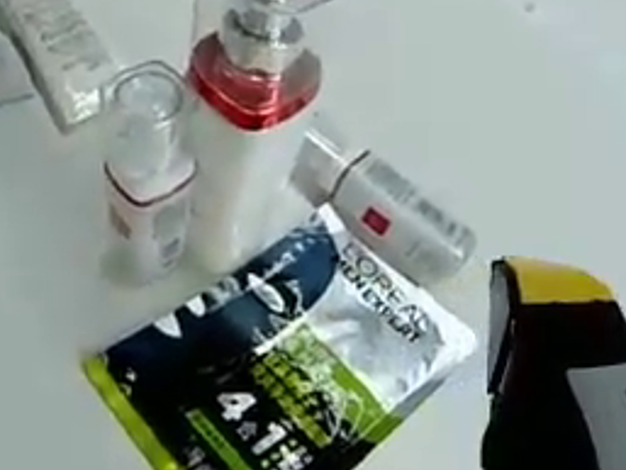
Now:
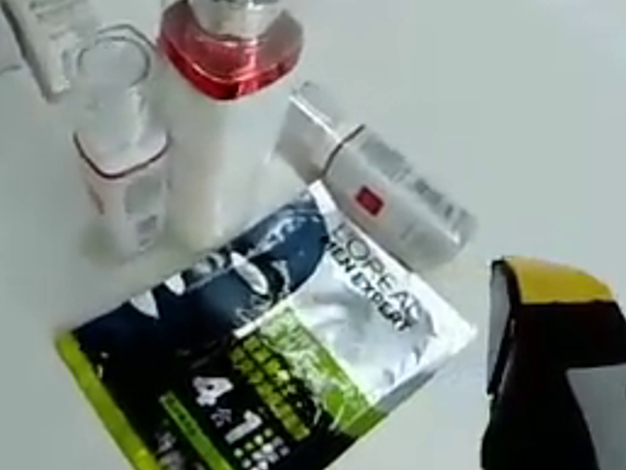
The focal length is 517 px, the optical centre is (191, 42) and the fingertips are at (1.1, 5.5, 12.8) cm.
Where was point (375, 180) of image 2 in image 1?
[381, 201]
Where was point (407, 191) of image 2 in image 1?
[412, 211]
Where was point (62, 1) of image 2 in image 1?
[69, 32]
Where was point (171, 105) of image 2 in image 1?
[200, 136]
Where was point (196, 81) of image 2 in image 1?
[226, 113]
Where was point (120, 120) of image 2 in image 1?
[150, 149]
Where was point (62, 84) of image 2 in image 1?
[78, 114]
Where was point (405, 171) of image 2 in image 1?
[409, 193]
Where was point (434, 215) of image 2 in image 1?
[438, 233]
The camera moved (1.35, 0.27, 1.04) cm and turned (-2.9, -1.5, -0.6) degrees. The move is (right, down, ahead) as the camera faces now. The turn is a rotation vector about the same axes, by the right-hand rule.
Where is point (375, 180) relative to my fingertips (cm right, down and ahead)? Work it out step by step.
In image 1: (381, 201)
Lens distortion: too large to triangulate
Depth ≈ 23.5 cm
Right of the camera ≈ 9.0 cm
Down from the camera ≈ 6.7 cm
From the fingertips = (right, down, depth) − fingertips = (9.0, 6.7, 23.5) − (1.1, 5.5, 12.8) = (7.9, 1.2, 10.7) cm
Would the fingertips close on that exact spot? no
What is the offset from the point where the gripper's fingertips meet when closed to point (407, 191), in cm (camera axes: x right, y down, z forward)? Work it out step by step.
In image 1: (412, 211)
Lens distortion: too large to triangulate
Depth ≈ 22.7 cm
Right of the camera ≈ 10.5 cm
Down from the camera ≈ 7.2 cm
From the fingertips = (right, down, depth) − fingertips = (10.5, 7.2, 22.7) − (1.1, 5.5, 12.8) = (9.4, 1.7, 9.9) cm
Would the fingertips close on that exact spot? no
